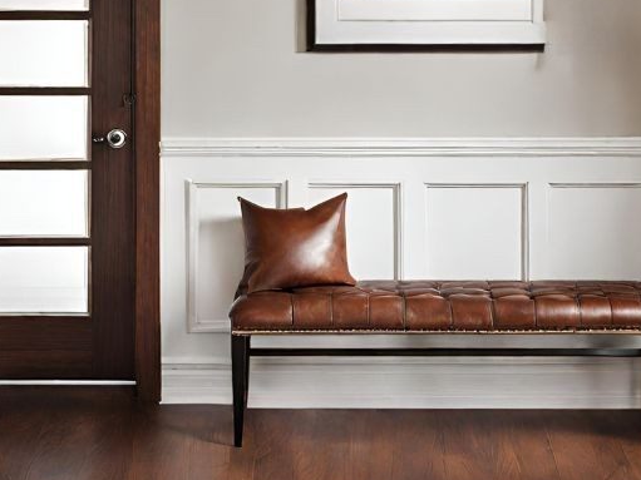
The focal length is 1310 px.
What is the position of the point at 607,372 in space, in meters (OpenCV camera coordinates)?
(1.02, 0.47, 4.63)

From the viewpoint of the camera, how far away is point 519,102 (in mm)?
4608

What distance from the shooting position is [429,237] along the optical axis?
15.3 feet

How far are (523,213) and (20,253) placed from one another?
1.85 meters

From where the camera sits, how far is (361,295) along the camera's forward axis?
13.7 feet

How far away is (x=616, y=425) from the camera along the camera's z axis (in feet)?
14.5

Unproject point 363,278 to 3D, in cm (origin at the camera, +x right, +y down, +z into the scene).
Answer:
(15, 14, 468)

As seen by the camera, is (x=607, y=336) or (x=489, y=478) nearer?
(x=489, y=478)

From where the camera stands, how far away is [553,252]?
15.3ft

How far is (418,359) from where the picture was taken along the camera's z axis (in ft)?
15.2

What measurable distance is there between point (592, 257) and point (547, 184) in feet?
1.01

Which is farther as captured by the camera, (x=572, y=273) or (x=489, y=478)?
(x=572, y=273)

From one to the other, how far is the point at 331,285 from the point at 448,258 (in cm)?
54

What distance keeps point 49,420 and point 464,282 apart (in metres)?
1.50

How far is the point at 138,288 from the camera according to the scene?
4.68 m

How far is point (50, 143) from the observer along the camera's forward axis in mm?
4803

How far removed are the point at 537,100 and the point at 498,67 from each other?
0.18 metres

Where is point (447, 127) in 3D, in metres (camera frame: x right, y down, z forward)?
(0.45, -0.40, 4.62)

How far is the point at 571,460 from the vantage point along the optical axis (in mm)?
4007

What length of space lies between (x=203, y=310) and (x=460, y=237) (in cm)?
95
